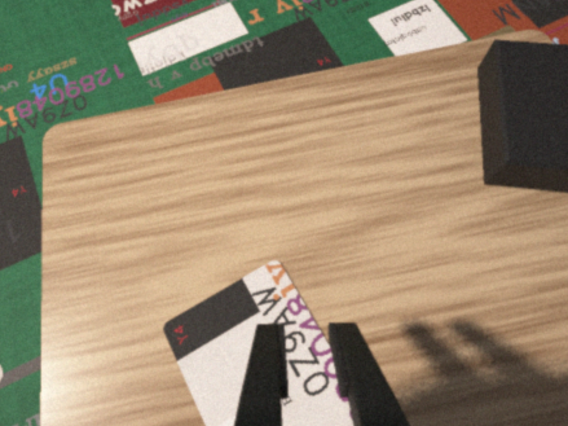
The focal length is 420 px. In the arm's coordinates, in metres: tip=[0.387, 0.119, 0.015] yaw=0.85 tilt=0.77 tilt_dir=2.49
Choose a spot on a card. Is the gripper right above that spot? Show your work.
Card: at (221, 360)
Where the gripper would land, going straight down: (302, 341)
Gap right in the picture: about -0.031 m
Gap up in the picture: about -0.007 m
Picture right, in the arm's axes = (cos(yaw), sin(yaw)) = (cos(0.85), sin(0.85)) = (0.660, 0.751)
Picture up, in the arm's axes = (-sin(yaw), cos(yaw)) = (-0.751, 0.660)
Move = gap right * picture right + gap up * picture up = -0.031 * (0.660, 0.751) + (-0.007) * (-0.751, 0.660) = (-0.015, -0.028) m
Target = tip + move = (0.387, 0.119) + (-0.015, -0.028) = (0.372, 0.091) m
Length of the move = sqrt((-0.015)^2 + (-0.028)^2) = 0.032 m
Lined up (within 0.02 m)? 0.032 >= 0.02, so no
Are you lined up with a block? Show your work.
Block: at (541, 118)
Where the gripper would land, going straight down: (302, 341)
Gap right in the picture: about 0.100 m
Gap up in the picture: about 0.084 m
Picture right, in the arm's axes = (cos(yaw), sin(yaw)) = (cos(0.85), sin(0.85)) = (0.660, 0.751)
Picture up, in the arm's axes = (-sin(yaw), cos(yaw)) = (-0.751, 0.660)
Move = gap right * picture right + gap up * picture up = 0.100 * (0.660, 0.751) + 0.084 * (-0.751, 0.660) = (0.003, 0.131) m
Target = tip + move = (0.387, 0.119) + (0.003, 0.131) = (0.390, 0.250) m
Length of the move = sqrt(0.003^2 + 0.131^2) = 0.131 m
Lined up (within 0.02 m)? 0.131 >= 0.02, so no
